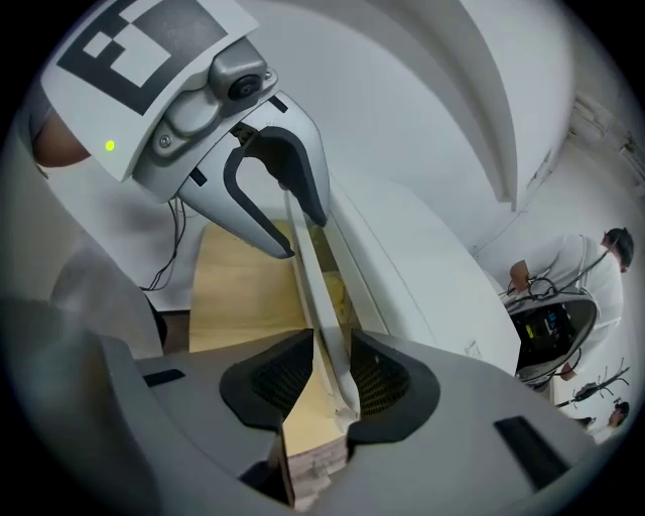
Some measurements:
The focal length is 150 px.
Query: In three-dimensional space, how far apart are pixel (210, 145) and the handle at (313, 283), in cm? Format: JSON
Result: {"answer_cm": 11.9}
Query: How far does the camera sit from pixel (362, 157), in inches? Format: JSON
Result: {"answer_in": 16.8}
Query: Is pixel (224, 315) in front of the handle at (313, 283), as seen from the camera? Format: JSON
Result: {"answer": false}
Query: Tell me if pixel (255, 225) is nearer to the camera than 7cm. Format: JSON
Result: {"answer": false}
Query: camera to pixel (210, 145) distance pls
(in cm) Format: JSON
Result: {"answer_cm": 6.1}
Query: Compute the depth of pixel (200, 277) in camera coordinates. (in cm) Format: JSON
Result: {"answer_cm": 31.2}
